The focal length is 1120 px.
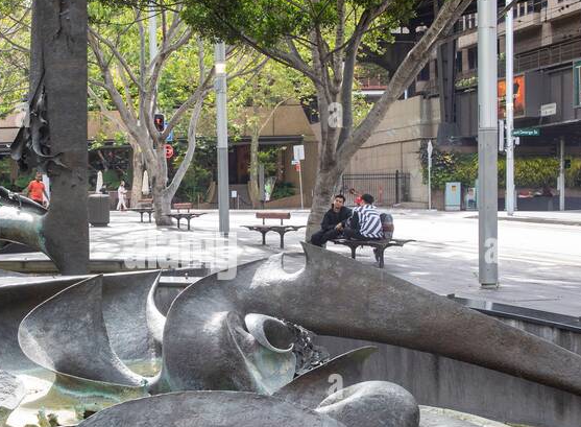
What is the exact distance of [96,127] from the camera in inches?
2205

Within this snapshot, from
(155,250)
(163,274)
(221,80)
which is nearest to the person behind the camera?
(163,274)

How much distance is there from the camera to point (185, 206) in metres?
39.8

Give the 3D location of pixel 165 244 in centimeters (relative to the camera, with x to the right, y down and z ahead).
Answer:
(-250, 62, 2227)

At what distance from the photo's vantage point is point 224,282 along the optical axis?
206 inches

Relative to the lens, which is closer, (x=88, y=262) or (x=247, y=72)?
(x=88, y=262)

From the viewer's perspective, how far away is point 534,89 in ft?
155

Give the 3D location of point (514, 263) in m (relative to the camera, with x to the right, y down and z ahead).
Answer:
(3.90, 0.90, 20.13)

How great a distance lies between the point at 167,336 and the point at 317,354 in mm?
1153

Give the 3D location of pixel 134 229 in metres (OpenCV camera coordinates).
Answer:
(-4.37, 0.43, 31.19)

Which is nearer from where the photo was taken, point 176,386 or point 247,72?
point 176,386

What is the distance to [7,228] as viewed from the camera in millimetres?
9775

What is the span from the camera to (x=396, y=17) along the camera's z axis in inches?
750

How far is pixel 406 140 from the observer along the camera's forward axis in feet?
183

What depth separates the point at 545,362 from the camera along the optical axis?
541cm

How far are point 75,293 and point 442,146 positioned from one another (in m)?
46.8

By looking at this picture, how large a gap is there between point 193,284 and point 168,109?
47.4 meters

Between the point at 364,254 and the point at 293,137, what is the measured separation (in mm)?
34649

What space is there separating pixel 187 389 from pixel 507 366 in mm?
1581

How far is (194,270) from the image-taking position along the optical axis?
317 inches

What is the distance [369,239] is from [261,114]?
120 ft

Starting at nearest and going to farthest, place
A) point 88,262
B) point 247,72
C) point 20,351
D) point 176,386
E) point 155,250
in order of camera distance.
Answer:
point 176,386
point 20,351
point 88,262
point 155,250
point 247,72

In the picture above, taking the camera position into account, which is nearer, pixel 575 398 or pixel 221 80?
pixel 575 398
